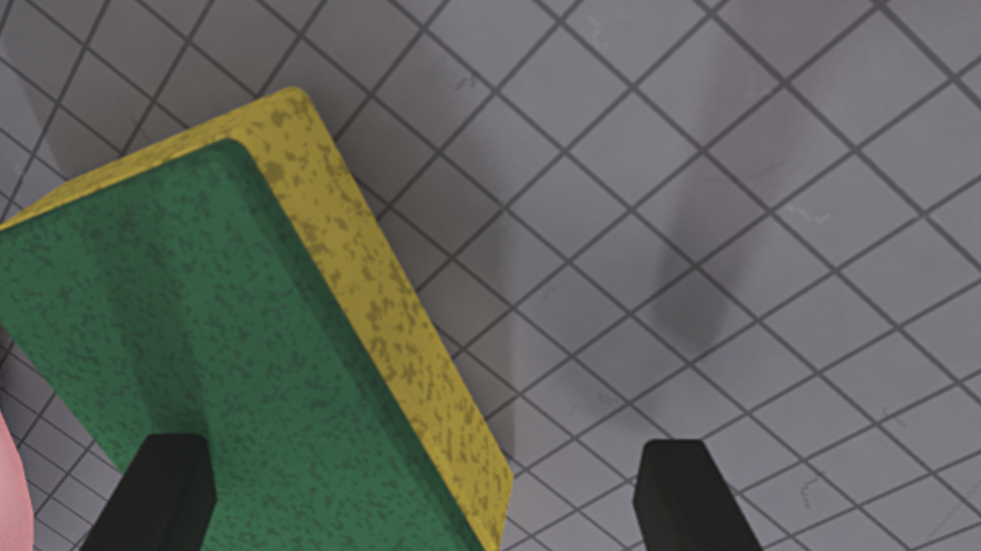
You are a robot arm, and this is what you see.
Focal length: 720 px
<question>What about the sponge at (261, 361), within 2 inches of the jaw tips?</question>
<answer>yes</answer>
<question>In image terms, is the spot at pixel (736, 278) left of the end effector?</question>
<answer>no</answer>
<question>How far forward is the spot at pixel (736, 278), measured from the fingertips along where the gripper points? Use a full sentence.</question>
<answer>Moving straight along its axis, the tool tip reaches the level of the spot at pixel (736, 278) after 0.3 inches.</answer>
